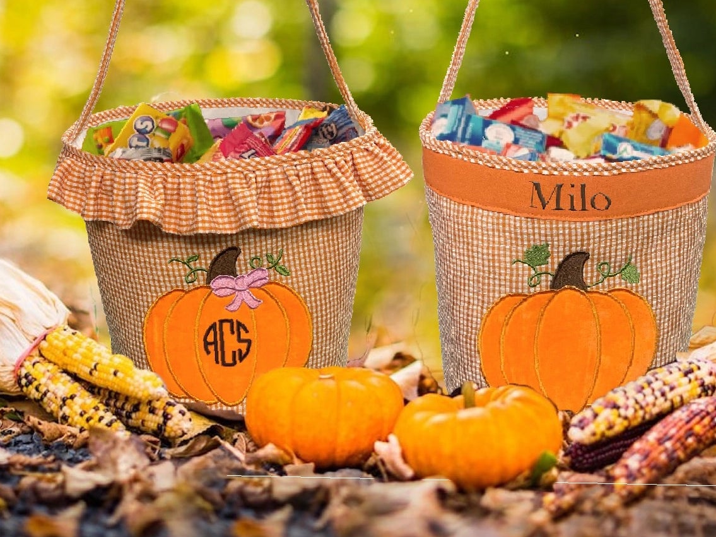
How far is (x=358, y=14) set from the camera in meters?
6.20

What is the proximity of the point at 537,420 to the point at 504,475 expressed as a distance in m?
0.13

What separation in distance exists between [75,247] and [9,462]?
2.62 m

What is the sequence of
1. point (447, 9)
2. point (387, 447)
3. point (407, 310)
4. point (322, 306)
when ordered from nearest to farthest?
1. point (387, 447)
2. point (322, 306)
3. point (407, 310)
4. point (447, 9)

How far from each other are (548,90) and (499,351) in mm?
3816

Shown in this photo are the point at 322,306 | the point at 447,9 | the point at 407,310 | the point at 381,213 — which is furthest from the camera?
the point at 447,9

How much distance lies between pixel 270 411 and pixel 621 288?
832 millimetres

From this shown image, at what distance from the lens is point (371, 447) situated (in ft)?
7.60

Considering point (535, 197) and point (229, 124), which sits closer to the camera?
point (535, 197)

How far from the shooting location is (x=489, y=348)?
260 cm

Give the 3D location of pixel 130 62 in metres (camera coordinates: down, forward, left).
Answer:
(-1.25, 6.88, 1.38)

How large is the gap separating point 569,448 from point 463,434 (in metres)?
0.26

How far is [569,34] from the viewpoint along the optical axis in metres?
6.44

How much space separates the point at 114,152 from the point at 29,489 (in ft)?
3.12

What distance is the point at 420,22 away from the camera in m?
6.19

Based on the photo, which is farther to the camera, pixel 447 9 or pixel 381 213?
pixel 447 9

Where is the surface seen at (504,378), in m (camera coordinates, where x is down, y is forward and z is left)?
(0.26, 2.61, -0.34)

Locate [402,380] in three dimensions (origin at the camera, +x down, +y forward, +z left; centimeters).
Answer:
(27, 277, -11)

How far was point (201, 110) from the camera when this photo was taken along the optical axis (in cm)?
301

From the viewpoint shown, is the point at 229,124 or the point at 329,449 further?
the point at 229,124

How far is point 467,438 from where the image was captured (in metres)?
2.10

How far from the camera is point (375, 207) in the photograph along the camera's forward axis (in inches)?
193

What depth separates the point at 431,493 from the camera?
2027mm
